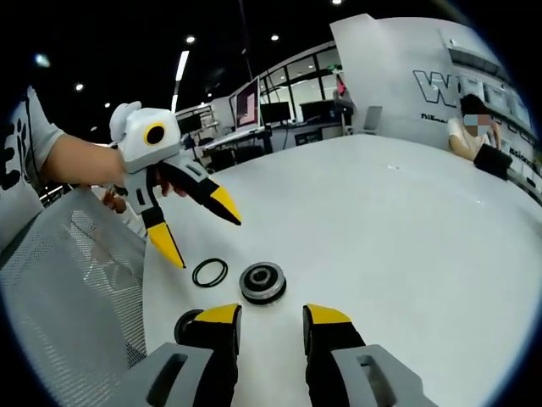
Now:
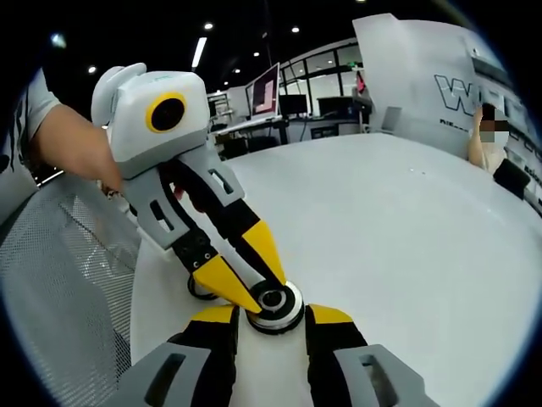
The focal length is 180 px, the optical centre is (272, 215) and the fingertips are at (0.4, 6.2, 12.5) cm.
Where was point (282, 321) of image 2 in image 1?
[269, 291]
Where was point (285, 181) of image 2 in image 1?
[270, 187]
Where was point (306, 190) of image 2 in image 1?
[289, 193]
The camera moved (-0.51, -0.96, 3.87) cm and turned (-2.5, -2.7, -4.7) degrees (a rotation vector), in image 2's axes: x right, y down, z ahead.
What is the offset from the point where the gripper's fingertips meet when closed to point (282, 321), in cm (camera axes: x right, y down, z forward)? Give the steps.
Same point in image 1: (269, 291)
Lens distortion: too large to triangulate
Depth: about 10.1 cm
Right of the camera: about 0.6 cm
Down from the camera: about 6.8 cm
Offset = (right, down, depth) - fingertips = (0.6, 6.8, 10.1) - (0.4, 6.2, 12.5) = (0.2, 0.6, -2.4) cm
If I closed now, would that point be between the fingertips? yes
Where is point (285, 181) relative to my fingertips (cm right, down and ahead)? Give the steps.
Same point in image 1: (270, 187)
Lens distortion: small
Without the rotation = (270, 187) rotated by (2.5, 2.7, 4.7) degrees = (281, 179)
Disparity in x = 281 - 285 = -4 px, too small to triangulate
Depth: about 32.9 cm
Right of the camera: about 2.4 cm
Down from the camera: about -6.5 cm
Offset = (right, down, depth) - fingertips = (2.4, -6.5, 32.9) - (0.4, 6.2, 12.5) = (2.0, -12.7, 20.4) cm
If I closed now, would that point be between the fingertips? no
